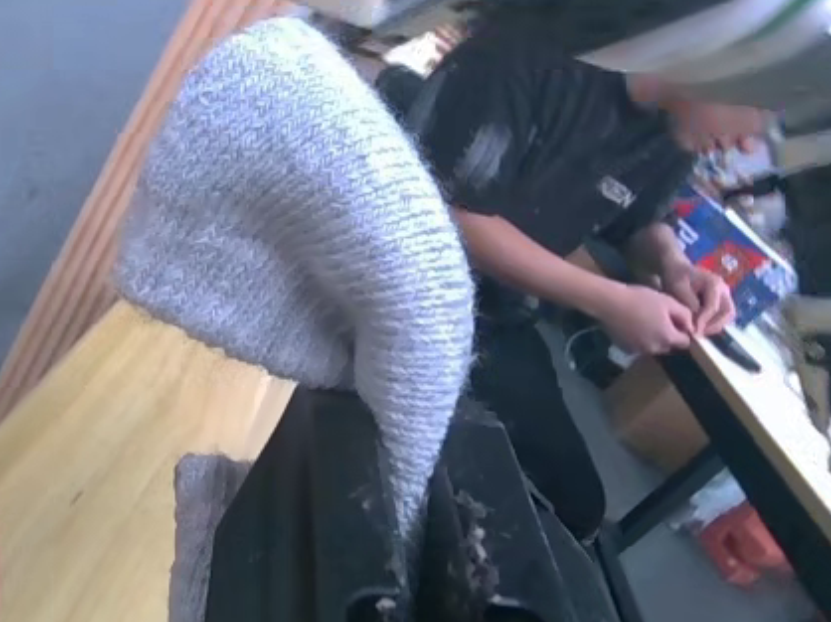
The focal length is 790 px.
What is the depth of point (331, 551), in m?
0.06
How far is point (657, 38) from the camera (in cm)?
14.9
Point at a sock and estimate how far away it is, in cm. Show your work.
Position in the image: (293, 237)
Edge pixels: (168, 117), (465, 372)
Size in pixels = √((465 - 168)² + (372 - 117)²) = 391 px
True size ≈ 3.7 cm
Depth = focal length · true size / size in pixels = 790 · 3.7 / 391 = 7.5 cm
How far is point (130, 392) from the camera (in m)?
0.45
